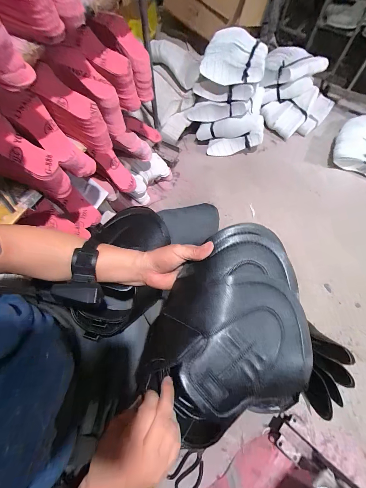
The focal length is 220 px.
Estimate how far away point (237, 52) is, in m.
0.904
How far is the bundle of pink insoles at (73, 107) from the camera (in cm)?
56.8
